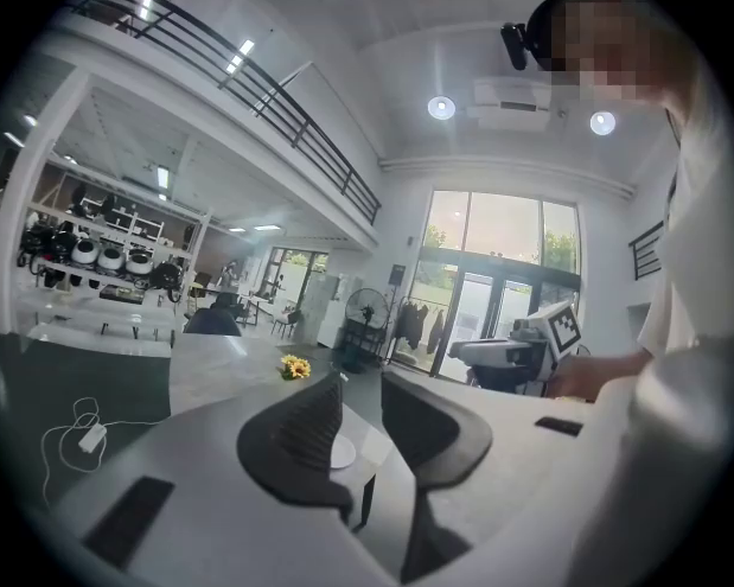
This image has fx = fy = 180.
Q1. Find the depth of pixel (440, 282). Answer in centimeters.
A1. 366.1 cm

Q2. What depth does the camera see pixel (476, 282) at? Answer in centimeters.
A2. 339.7 cm

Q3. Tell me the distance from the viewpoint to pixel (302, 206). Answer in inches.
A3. 101.0 in

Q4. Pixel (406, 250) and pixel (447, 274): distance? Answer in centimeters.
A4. 106.8 cm

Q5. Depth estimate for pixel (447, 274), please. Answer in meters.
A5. 3.633 m

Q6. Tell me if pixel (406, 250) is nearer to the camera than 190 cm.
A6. nope

